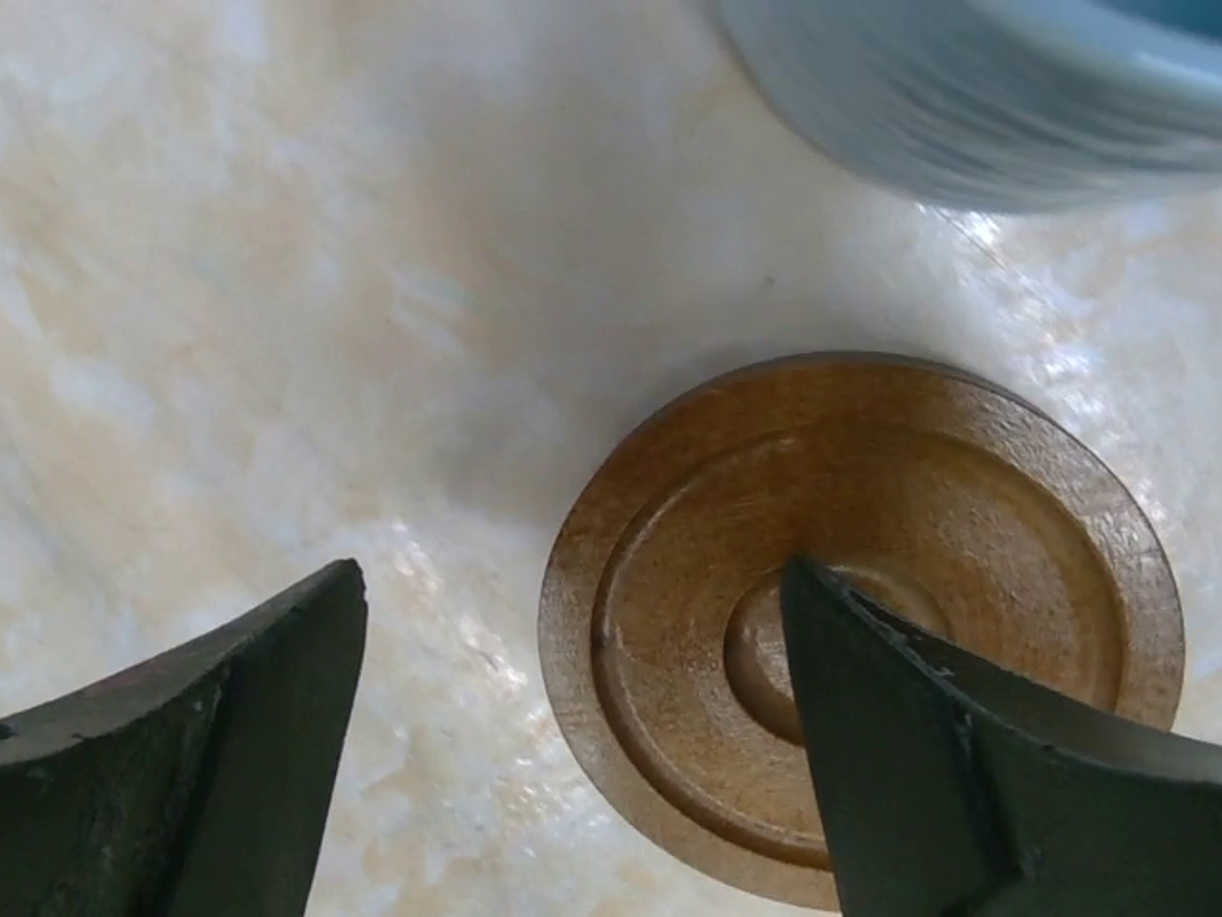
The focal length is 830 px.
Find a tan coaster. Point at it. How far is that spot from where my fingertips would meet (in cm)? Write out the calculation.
Where the fingertips would meet: pixel (574, 578), depth ~ 14.9 cm
Tan coaster: pixel (862, 459), depth ~ 13.7 cm
Ahead = object depth - fingertip depth = 13.7 - 14.9 = -1.2 cm
Right of the fingertips ~ 4.8 cm
Down from the fingertips ~ -2.1 cm
Distance = sqrt(ahead**2 + right**2 + down**2) = sqrt((-1.2)**2 + 4.8**2 + (-2.1)**2) = 5.4 cm
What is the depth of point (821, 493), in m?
0.141
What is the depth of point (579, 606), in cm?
15.9
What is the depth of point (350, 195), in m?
0.152
